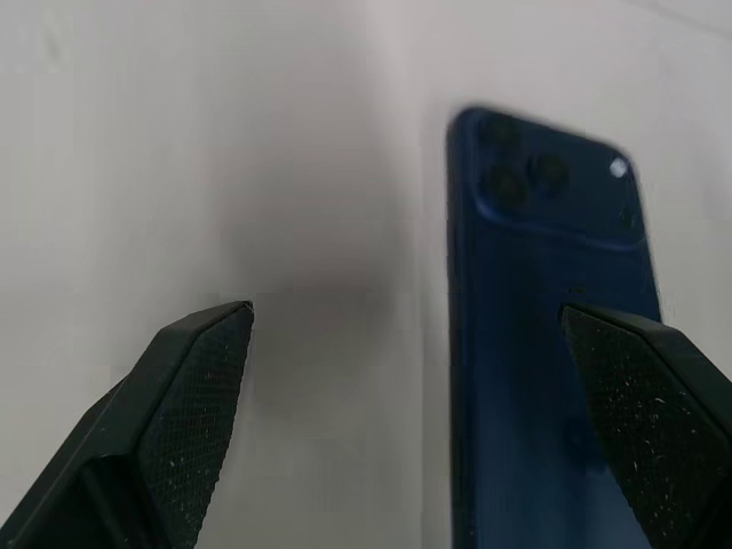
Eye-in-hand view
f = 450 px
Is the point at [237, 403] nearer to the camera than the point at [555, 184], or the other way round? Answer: The point at [237, 403].
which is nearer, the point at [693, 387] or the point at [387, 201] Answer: The point at [693, 387].
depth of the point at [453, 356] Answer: 121 mm.
